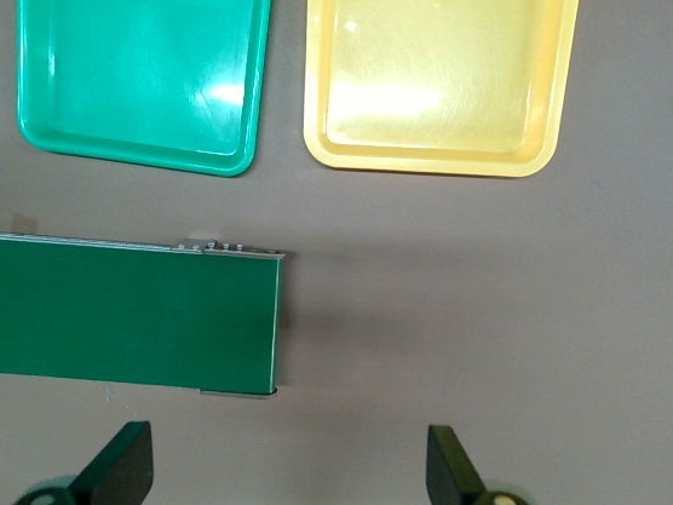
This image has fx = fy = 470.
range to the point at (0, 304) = 476 mm
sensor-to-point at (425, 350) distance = 564 mm
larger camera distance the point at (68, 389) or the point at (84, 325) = The point at (68, 389)
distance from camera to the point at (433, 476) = 138 mm
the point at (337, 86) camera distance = 506 mm
